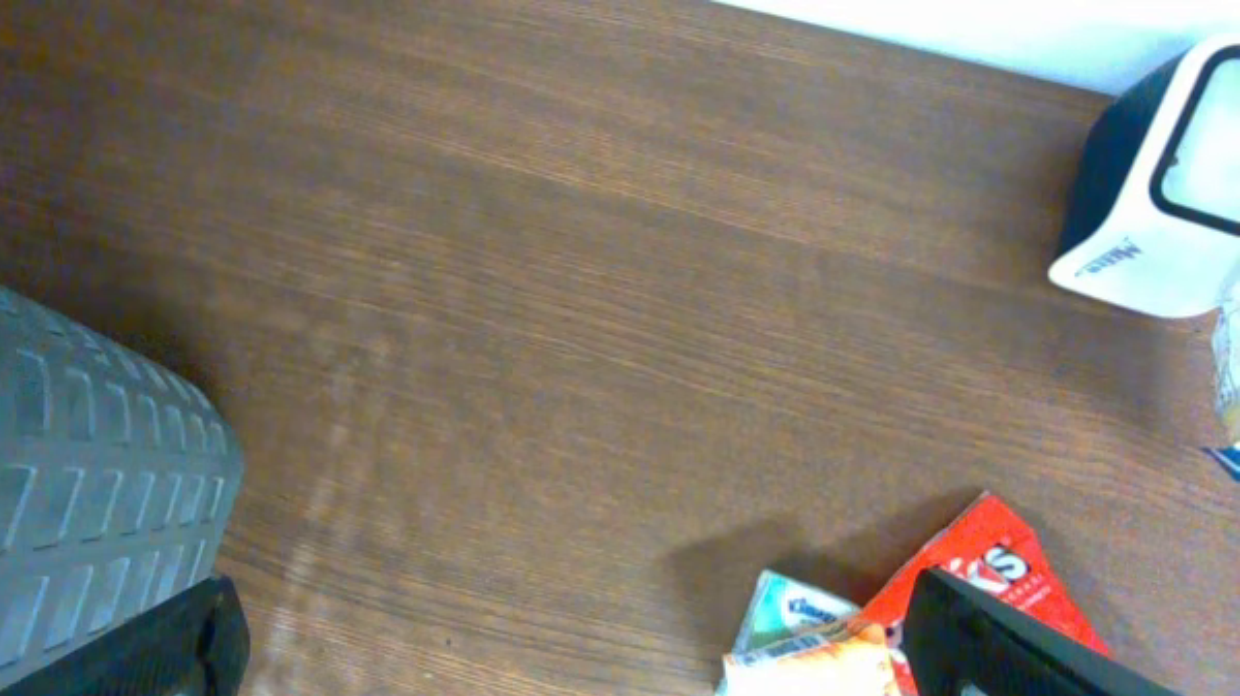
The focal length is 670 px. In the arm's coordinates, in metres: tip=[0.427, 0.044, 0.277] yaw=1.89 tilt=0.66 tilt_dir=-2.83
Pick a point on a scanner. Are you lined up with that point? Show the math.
Scanner: pixel (1158, 186)
Where the gripper would land if lowered vertically: (574, 536)
Offset right in the image: about 0.304 m
Offset up in the image: about 0.182 m
Image right, in the arm's axes = (cos(yaw), sin(yaw)) = (cos(1.89), sin(1.89)) = (-0.314, 0.949)
Image up, in the arm's axes = (-sin(yaw), cos(yaw)) = (-0.949, -0.314)
Move = offset right * image right + offset up * image up = 0.304 * (-0.314, 0.949) + 0.182 * (-0.949, -0.314) = (-0.268, 0.231) m
Goal = tip + move = (0.427, 0.044) + (-0.268, 0.231) = (0.159, 0.275) m
Length of the move = sqrt((-0.268)^2 + 0.231^2) = 0.354 m
Lined up (within 0.02 m)? 0.354 >= 0.02, so no
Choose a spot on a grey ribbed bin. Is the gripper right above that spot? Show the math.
Grey ribbed bin: pixel (42, 496)
Where the gripper would land if lowered vertically: (574, 536)
Offset right in the image: about -0.170 m
Offset up in the image: about 0.016 m
Image right, in the arm's axes = (cos(yaw), sin(yaw)) = (cos(1.89), sin(1.89)) = (-0.314, 0.949)
Image up, in the arm's axes = (-sin(yaw), cos(yaw)) = (-0.949, -0.314)
Move = offset right * image right + offset up * image up = -0.170 * (-0.314, 0.949) + 0.016 * (-0.949, -0.314) = (0.038, -0.166) m
Goal = tip + move = (0.427, 0.044) + (0.038, -0.166) = (0.465, -0.122) m
Length of the move = sqrt(0.038^2 + (-0.166)^2) = 0.170 m
Lined up (within 0.02 m)? 0.170 >= 0.02, so no
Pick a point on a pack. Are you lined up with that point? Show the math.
Pack: pixel (815, 661)
Where the gripper would land if lowered vertically: (574, 536)
Offset right in the image: about 0.112 m
Offset up in the image: about -0.055 m
Image right, in the arm's axes = (cos(yaw), sin(yaw)) = (cos(1.89), sin(1.89)) = (-0.314, 0.949)
Image up, in the arm's axes = (-sin(yaw), cos(yaw)) = (-0.949, -0.314)
Move = offset right * image right + offset up * image up = 0.112 * (-0.314, 0.949) + (-0.055) * (-0.949, -0.314) = (0.017, 0.124) m
Goal = tip + move = (0.427, 0.044) + (0.017, 0.124) = (0.444, 0.168) m
Length of the move = sqrt(0.017^2 + 0.124^2) = 0.125 m
Lined up (within 0.02 m)? 0.125 >= 0.02, so no
